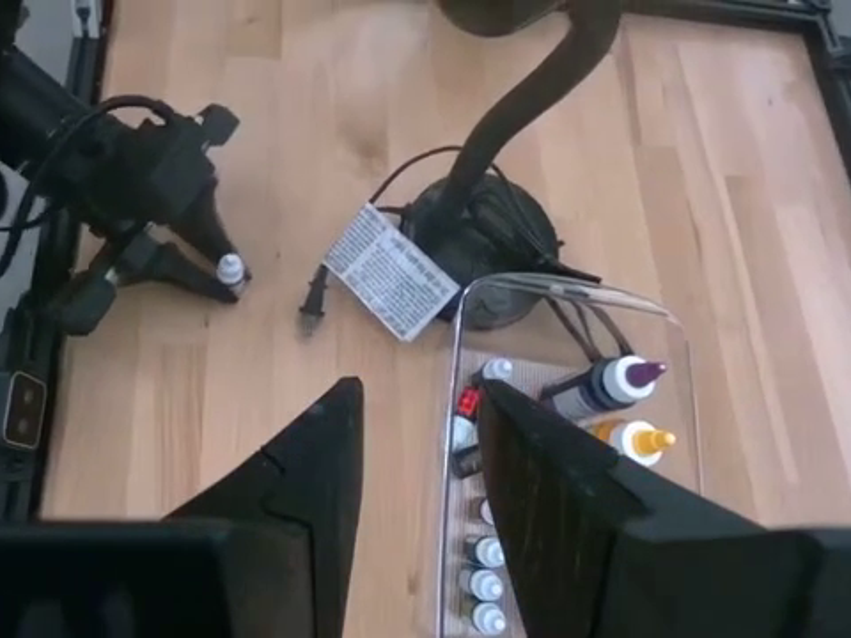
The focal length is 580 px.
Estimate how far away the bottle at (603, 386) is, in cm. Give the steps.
Actual span: about 3.1 cm
Edge pixels: (596, 364), (612, 410)
Span in pixels = sqrt((612 - 596)^2 + (410 - 364)^2) = 49 px
Distance = focal length * actual span / span in pixels = 580 * 3.1 / 49 = 36.7 cm
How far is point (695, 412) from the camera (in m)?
0.47
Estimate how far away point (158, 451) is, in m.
0.39
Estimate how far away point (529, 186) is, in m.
0.51
